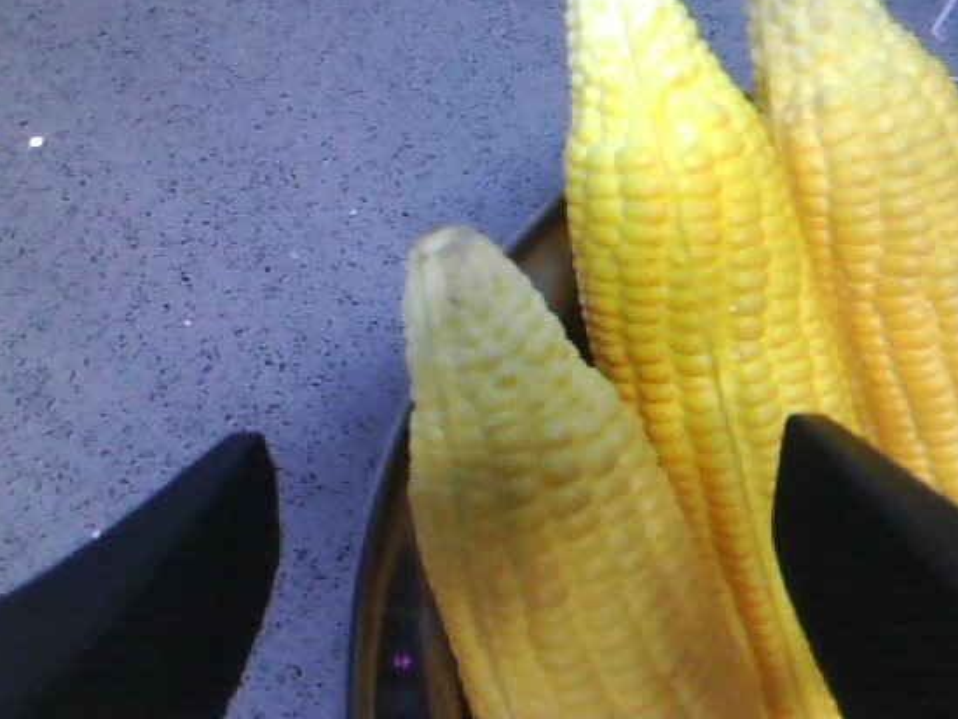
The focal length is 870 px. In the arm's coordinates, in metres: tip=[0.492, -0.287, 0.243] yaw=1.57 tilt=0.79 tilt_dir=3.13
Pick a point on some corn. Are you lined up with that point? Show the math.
Corn: at (573, 580)
Going straight down, the gripper lands at: (525, 484)
Error right in the image ≈ 0.007 m
Error up in the image ≈ -0.012 m
Image right, in the arm's axes = (cos(yaw), sin(yaw)) = (cos(1.57), sin(1.57)) = (0.001, 1.000)
Image up, in the arm's axes = (-sin(yaw), cos(yaw)) = (-1.000, 0.001)
Move = error right × image right + error up × image up = 0.007 × (0.001, 1.000) + (-0.012) × (-1.000, 0.001) = (0.012, 0.007) m
Goal = tip + move = (0.492, -0.287) + (0.012, 0.007) = (0.504, -0.280) m
Distance to move = √(0.012² + 0.007²) = 0.014 m
Lined up (within 0.02 m)? 0.014 < 0.02, so yes
